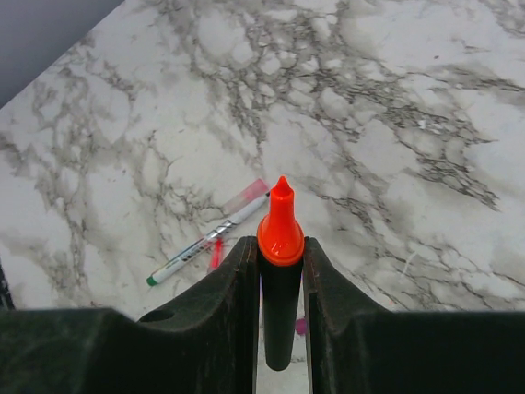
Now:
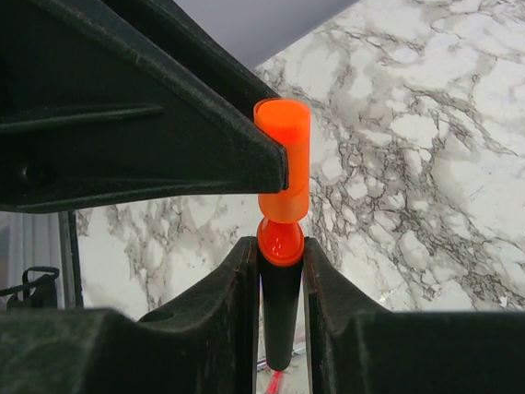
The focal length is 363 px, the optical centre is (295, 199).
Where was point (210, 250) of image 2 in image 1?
[129, 160]
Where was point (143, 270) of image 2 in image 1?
[59, 199]
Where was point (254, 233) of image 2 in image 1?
[173, 132]
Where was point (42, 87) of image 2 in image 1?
out of view
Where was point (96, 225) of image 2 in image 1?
out of view
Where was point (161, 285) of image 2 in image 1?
[82, 207]
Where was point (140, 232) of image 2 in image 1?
[49, 164]
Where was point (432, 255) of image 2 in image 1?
[351, 103]
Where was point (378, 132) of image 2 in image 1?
[282, 10]
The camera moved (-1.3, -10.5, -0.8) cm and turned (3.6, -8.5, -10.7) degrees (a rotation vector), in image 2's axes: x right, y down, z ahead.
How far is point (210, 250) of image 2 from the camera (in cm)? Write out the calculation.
Match in image 1: (129, 160)
Lens distortion: small
Corrected for the turn = (129, 160) rotated by (-3.6, 8.5, 10.7) degrees = (198, 161)
Shift in y = 161 − 250 = -89 px
Pixels from centre = 161 − 199 = -38 px
Depth = (focal length × move down − pixels from centre × move ahead) / shift = (363 × (-10.5) − (-38) × (-0.8)) / (-89) = (-3811.5 − 30.4) / (-89) = -3841.9 / (-89) = 43.2 cm
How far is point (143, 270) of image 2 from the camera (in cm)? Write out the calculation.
Match in image 1: (59, 199)
Lens distortion: small
Corrected for the turn = (59, 199) rotated by (-3.6, 8.5, 10.7) degrees = (131, 185)
Shift in y = 185 − 270 = -85 px
Pixels from centre = 185 − 199 = -14 px
Depth = (focal length × move down − pixels from centre × move ahead) / shift = (363 × (-10.5) − (-14) × (-0.8)) / (-85) = (-3811.5 − 11.2) / (-85) = -3822.7 / (-85) = 45.0 cm
